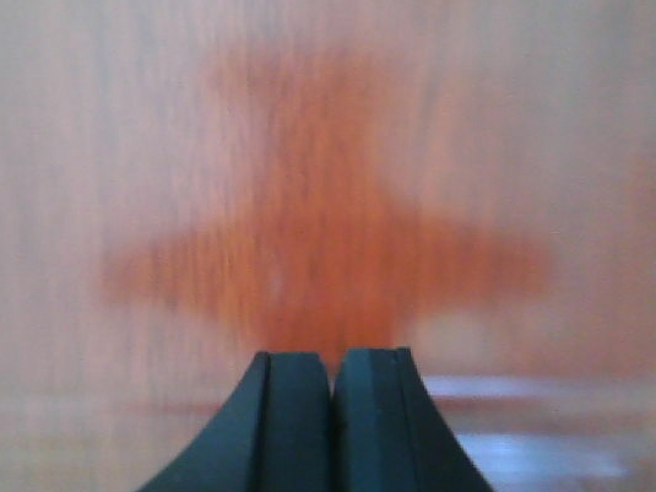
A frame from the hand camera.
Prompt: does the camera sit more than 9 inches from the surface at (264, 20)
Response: no

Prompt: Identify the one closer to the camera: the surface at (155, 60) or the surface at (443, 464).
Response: That's the surface at (443, 464).

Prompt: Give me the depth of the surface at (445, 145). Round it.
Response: Roughly 5 inches from the viewpoint.

